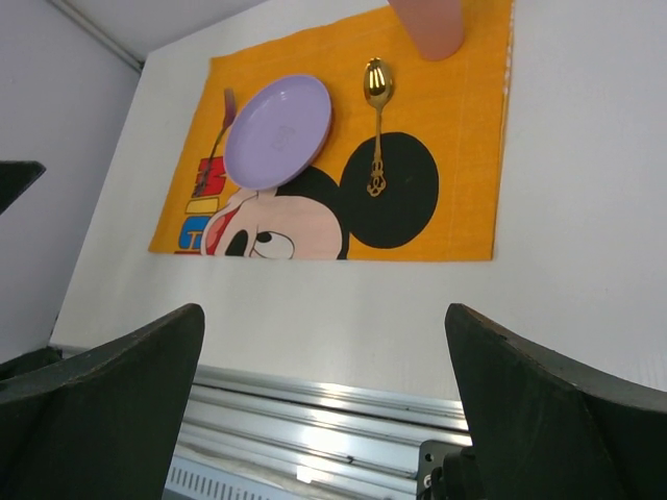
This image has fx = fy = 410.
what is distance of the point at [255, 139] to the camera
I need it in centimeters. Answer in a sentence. Looking through the camera, the point at [255, 139] is about 66.1 centimeters away.
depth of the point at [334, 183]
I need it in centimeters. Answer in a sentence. The point at [334, 183] appears at a camera distance of 55.2 centimeters.
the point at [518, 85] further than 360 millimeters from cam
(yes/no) Yes.
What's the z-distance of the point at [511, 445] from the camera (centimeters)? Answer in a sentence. The camera is separated from the point at [511, 445] by 9.7 centimeters.
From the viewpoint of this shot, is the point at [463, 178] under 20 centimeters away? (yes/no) No.
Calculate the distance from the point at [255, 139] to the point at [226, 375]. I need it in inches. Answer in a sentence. distance from the point at [255, 139] to the point at [226, 375] is roughly 14.5 inches
